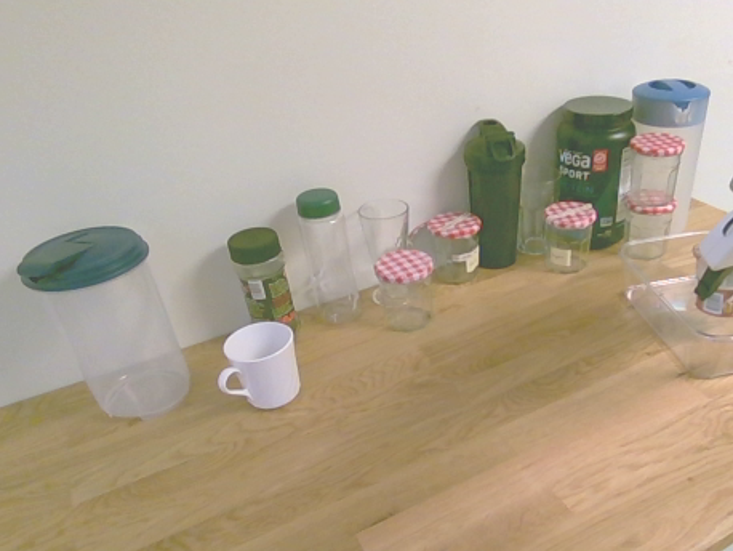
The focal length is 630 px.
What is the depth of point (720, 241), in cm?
69.2
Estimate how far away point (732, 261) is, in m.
0.720
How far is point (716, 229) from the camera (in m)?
0.695
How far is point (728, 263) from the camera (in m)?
0.720
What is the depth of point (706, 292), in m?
0.813
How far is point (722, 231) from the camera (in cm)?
68.1
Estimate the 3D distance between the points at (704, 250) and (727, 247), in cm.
3.1
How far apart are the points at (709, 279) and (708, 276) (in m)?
0.005
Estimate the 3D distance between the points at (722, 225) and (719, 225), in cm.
0.4
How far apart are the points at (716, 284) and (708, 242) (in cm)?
9.7
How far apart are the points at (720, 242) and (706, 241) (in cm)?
2.0
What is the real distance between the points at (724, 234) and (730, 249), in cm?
1.7
